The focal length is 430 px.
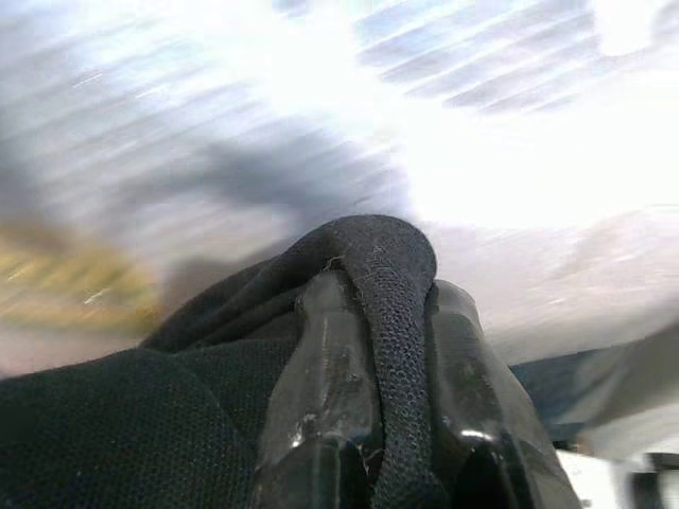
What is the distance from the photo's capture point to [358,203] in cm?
16.4

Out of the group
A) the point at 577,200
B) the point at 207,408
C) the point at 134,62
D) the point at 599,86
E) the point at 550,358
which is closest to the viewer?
the point at 207,408

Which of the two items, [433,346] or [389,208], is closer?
[433,346]

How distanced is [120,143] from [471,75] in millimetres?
115

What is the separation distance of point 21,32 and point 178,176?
0.053m

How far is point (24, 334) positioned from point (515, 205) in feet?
0.738

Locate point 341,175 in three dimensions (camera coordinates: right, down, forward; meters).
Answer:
(-0.001, -0.027, 0.155)

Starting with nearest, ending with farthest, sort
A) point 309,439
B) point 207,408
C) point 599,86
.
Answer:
1. point 309,439
2. point 207,408
3. point 599,86

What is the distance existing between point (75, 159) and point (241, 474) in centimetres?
11.0

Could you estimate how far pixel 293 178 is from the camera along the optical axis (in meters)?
0.152

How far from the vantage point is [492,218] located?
7.26 inches

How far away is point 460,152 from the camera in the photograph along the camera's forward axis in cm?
16.0

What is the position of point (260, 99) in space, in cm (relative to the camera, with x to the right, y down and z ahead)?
(-2.6, -4.7, 13.2)

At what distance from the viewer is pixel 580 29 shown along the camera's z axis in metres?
0.133

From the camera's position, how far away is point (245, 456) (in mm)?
76

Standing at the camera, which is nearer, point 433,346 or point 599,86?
point 433,346

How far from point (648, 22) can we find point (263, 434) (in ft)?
0.557

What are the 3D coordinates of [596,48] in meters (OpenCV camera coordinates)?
(0.082, -0.066, 0.138)

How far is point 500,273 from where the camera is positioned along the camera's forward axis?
0.694 ft

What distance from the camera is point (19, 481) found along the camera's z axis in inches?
2.72

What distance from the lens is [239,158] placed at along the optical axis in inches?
5.59

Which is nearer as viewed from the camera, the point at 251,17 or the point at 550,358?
the point at 251,17

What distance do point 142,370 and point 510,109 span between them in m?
0.142
